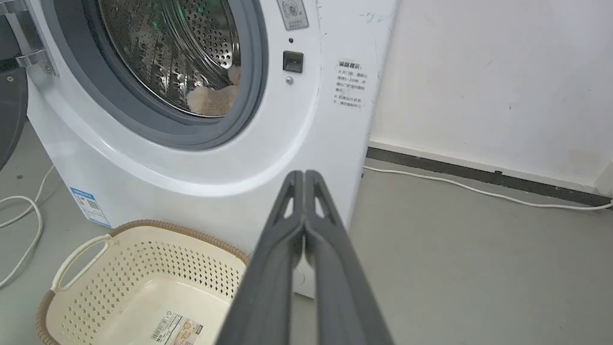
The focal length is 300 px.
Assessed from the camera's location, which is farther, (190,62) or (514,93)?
(514,93)

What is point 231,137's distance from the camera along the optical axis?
0.41 m

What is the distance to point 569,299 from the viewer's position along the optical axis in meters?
0.63

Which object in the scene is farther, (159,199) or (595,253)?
(595,253)

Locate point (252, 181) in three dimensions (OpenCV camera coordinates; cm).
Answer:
(-8.1, 1.3, 43.3)

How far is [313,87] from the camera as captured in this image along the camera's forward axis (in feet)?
1.06

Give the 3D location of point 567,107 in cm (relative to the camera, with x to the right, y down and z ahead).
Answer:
(64.5, -16.0, 71.7)

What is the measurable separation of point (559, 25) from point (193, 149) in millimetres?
807

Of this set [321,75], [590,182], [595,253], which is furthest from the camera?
[590,182]

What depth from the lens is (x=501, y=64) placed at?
0.70 meters

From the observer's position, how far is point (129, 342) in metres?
0.52

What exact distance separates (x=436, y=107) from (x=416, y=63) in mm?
138

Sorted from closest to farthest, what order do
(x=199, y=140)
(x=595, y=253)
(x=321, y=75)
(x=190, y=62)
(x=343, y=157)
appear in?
(x=321, y=75), (x=343, y=157), (x=199, y=140), (x=190, y=62), (x=595, y=253)

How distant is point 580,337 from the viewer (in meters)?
0.57

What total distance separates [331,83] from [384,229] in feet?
1.79

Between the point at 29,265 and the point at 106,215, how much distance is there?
20.8 cm

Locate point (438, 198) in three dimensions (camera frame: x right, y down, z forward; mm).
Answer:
(373, 73, 845)

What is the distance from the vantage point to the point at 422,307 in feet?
2.00

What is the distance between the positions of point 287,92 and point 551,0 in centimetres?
66.8

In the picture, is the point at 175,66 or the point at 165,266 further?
the point at 165,266

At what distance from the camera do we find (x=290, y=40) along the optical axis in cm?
30.2

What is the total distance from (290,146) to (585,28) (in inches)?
28.67

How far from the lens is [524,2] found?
623 mm
